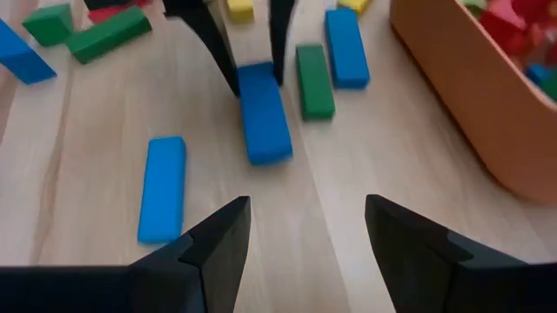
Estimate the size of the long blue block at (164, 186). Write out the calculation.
Physical size ~ 7.5 cm
Edge pixels: (158, 243), (170, 137)
Apparent size = sqrt((170 - 158)**2 + (243 - 137)**2) = 107 px
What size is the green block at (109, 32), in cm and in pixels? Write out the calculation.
Physical size ~ 7.2 cm
Edge pixels: (72, 52), (144, 15)
Apparent size = sqrt((144 - 72)**2 + (52 - 15)**2) = 81 px
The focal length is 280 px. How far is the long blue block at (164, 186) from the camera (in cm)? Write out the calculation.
Distance = focal length * physical size / apparent size = 280 * 7.5 / 107 = 19.6 cm
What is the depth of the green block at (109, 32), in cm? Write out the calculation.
Distance = focal length * physical size / apparent size = 280 * 7.2 / 81 = 24.9 cm
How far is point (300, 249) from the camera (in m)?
0.188
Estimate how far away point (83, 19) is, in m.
0.287
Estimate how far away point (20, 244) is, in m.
0.187
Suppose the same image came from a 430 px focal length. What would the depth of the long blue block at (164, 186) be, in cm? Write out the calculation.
Distance = focal length * physical size / apparent size = 430 * 7.5 / 107 = 30.1 cm
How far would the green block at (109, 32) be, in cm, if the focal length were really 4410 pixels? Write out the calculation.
Distance = focal length * physical size / apparent size = 4410 * 7.2 / 81 = 392.0 cm
